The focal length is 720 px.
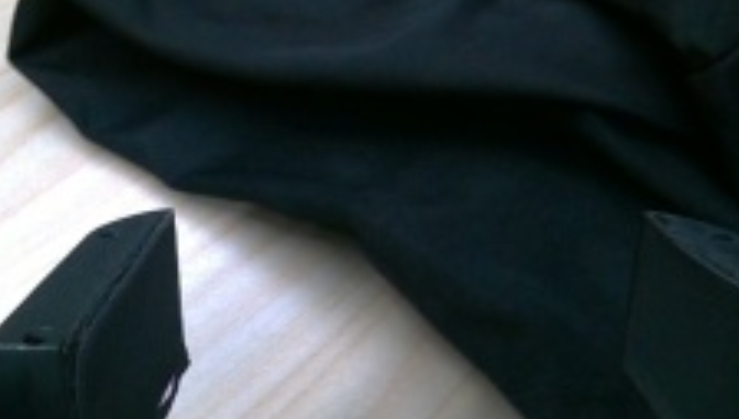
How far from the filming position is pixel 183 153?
15.9 cm

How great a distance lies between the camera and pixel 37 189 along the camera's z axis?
156 mm

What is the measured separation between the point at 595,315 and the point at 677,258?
4.6 centimetres

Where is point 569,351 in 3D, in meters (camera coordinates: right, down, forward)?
(0.035, 0.025, 0.126)

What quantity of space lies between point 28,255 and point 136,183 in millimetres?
27

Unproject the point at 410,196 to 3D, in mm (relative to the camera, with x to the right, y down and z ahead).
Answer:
(8, -3, 150)

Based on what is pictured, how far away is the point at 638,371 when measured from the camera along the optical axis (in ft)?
0.31

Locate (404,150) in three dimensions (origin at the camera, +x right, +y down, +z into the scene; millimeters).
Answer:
(7, -13, 158)

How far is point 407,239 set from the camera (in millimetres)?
139

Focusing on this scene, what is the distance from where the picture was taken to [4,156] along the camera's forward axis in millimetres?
159

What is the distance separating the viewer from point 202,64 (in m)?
0.16

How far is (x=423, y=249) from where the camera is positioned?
13.8cm

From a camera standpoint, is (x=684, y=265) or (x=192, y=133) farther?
(x=192, y=133)

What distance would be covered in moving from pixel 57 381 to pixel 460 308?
0.08 meters

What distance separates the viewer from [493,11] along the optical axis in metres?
0.17

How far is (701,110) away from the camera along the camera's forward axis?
14.4cm

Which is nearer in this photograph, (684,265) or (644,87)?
(684,265)

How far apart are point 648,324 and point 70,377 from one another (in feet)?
0.23

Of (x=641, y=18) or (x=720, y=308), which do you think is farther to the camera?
(x=641, y=18)

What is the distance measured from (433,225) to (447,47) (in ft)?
0.13

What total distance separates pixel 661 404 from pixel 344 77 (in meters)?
0.09
